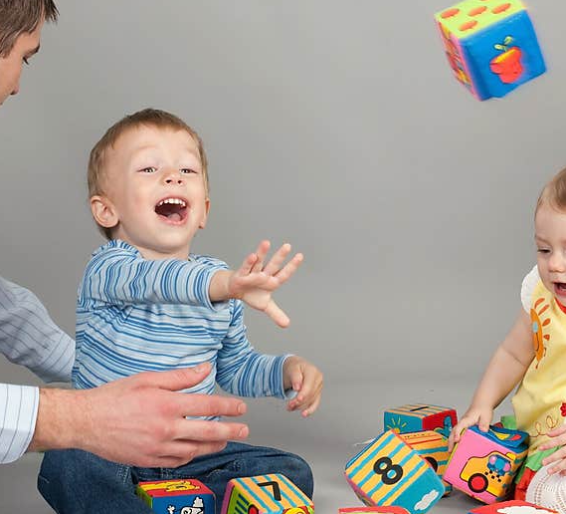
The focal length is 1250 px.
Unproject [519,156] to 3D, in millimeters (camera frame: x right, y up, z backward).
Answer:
(641, 271, -3392)

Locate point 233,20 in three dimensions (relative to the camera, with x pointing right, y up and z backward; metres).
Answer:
(-0.14, 0.64, -3.42)

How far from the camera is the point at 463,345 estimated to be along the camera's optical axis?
10.3 ft

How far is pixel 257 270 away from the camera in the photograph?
5.50ft

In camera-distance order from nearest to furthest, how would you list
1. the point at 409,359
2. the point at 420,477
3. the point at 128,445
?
1. the point at 128,445
2. the point at 420,477
3. the point at 409,359

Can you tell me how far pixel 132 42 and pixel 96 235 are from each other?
1.76 ft

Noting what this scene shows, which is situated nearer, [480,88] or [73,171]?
[480,88]

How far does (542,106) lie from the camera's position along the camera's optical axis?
336 cm

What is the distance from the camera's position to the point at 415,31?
3.42 m

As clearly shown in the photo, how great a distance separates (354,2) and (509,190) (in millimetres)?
665

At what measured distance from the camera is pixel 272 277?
1.66 meters

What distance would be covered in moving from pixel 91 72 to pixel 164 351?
4.93 feet

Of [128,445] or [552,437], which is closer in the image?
[128,445]

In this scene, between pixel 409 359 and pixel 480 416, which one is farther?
pixel 409 359

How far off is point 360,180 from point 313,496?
1420mm

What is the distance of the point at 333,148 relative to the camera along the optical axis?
345 cm

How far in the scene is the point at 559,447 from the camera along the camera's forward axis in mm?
2077

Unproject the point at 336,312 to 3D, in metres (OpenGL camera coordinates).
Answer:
(0.14, -0.15, -3.33)

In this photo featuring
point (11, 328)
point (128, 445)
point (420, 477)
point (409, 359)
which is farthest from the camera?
point (409, 359)

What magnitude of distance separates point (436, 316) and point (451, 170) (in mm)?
426

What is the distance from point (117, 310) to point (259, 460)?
0.35m

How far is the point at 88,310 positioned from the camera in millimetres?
2151

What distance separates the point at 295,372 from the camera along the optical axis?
212 centimetres
